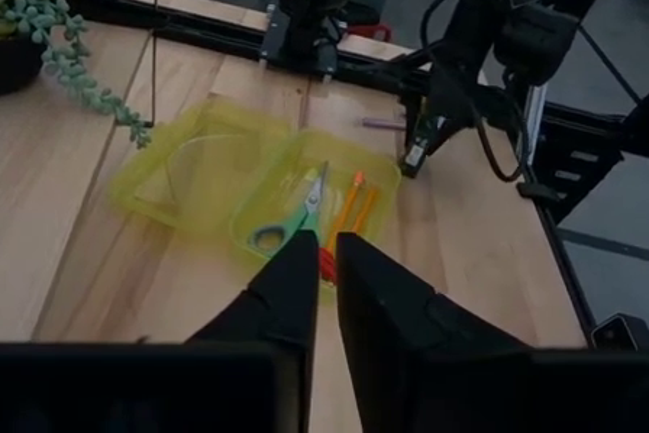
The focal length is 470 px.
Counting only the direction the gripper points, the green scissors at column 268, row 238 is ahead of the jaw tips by 35.4 cm.
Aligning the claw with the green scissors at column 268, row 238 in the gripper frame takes 3.4 cm to the left and 17.8 cm down.
